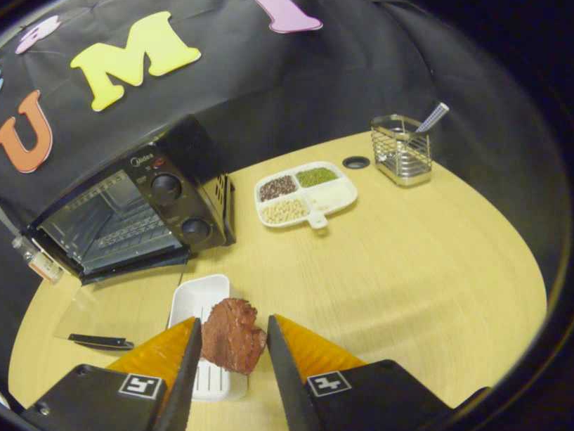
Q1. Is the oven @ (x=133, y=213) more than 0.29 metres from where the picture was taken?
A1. yep

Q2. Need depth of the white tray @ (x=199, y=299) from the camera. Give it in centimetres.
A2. roughly 22.9 centimetres

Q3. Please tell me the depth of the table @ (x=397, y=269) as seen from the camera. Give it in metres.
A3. roughly 0.223 metres

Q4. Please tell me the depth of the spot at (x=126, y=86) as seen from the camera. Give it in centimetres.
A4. roughly 38.6 centimetres

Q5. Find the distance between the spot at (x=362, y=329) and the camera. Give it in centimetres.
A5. roughly 17.8 centimetres

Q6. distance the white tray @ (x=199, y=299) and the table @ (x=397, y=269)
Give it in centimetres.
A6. roughly 22.9 centimetres

